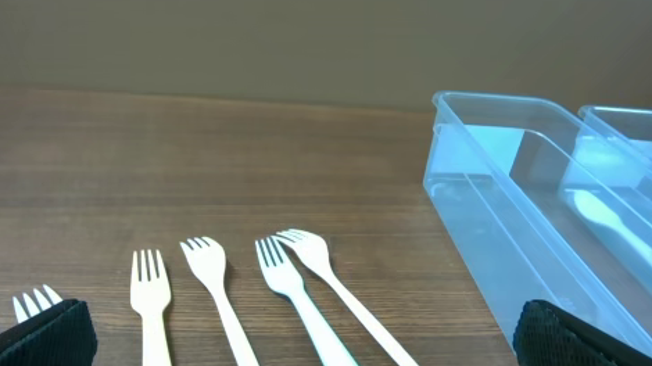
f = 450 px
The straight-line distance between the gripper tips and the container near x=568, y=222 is 17.2 in.
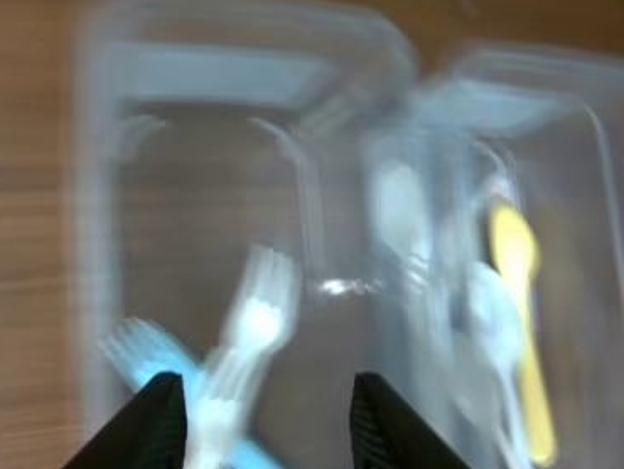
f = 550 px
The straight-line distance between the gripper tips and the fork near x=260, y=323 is 7.9 in.
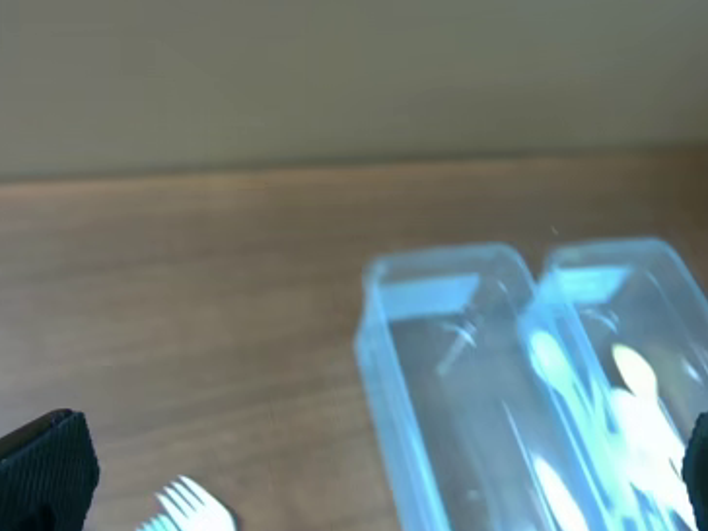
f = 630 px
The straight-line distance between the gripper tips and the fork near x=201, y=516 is 15.1 in.
